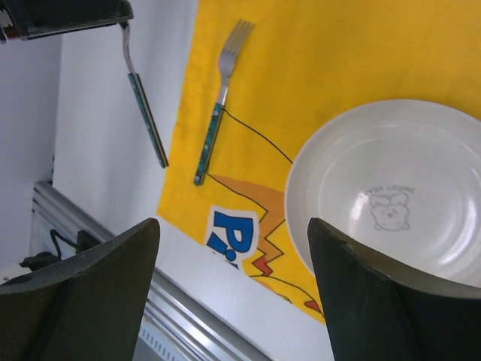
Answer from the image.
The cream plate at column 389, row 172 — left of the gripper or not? no
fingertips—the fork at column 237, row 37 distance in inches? 10.8
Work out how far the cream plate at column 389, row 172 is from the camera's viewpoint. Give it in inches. 10.8
